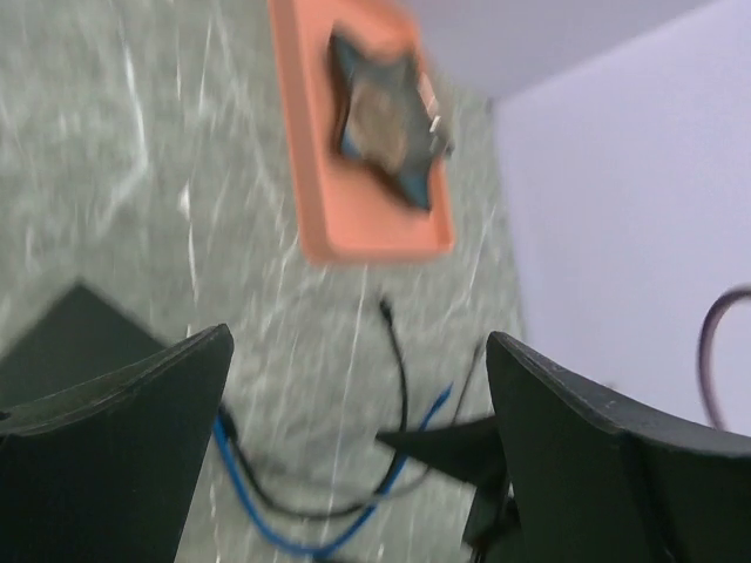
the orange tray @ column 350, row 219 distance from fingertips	0.362 metres.
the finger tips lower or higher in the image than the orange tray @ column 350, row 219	Lower.
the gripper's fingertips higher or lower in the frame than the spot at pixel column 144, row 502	Higher.
